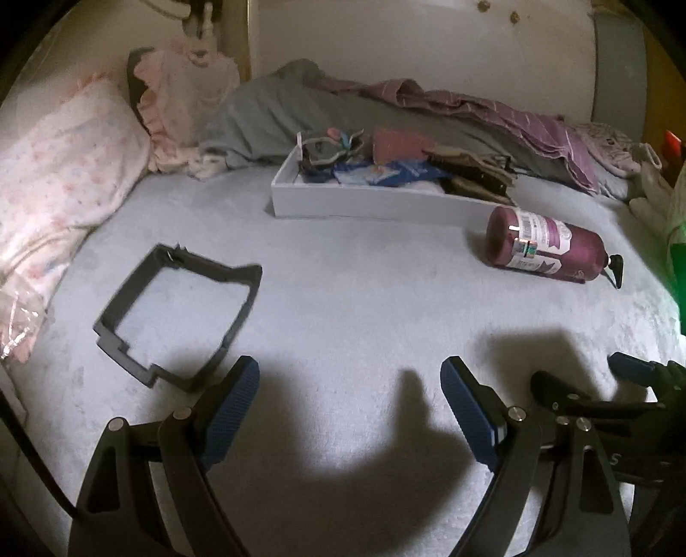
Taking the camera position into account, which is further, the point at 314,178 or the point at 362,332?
the point at 314,178

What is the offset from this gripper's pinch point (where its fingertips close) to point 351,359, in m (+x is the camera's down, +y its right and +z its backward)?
(0.007, 0.002, -0.020)

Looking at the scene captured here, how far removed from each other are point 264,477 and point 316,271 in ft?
0.50

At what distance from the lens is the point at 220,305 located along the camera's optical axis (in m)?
0.18

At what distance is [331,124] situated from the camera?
14.85 inches

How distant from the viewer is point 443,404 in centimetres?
12.8

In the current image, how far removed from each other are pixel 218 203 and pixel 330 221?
0.547 ft

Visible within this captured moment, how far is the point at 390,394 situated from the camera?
0.439 ft

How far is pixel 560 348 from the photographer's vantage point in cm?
14.7

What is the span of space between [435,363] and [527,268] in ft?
0.45

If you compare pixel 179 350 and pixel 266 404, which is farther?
pixel 179 350

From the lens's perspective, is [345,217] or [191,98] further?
[191,98]

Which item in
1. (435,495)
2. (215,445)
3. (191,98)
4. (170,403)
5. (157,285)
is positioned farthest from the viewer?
(191,98)

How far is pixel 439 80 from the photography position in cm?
89.3

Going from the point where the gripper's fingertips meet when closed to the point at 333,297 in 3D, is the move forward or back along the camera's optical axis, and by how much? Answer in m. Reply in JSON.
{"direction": "forward", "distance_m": 0.056}

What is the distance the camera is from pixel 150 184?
0.42 meters

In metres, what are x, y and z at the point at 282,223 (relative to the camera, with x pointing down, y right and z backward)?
(-0.066, -0.068, -0.261)

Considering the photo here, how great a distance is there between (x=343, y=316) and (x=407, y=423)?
81 millimetres

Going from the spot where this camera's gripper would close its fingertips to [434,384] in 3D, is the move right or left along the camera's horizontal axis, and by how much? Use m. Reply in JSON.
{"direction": "right", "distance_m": 0.049}

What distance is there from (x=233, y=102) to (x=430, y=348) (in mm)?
501

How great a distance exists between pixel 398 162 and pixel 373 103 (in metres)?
0.20

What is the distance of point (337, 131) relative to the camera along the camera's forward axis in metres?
0.31

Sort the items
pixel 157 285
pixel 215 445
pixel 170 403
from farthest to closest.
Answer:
pixel 157 285, pixel 170 403, pixel 215 445

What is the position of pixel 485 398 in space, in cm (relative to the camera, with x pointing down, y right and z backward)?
(3.9, 4.8, -7.8)

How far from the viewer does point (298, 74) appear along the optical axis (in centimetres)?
61.0

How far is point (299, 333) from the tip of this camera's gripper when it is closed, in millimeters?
45

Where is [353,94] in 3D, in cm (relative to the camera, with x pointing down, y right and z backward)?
(-42.3, 1.1, -46.3)
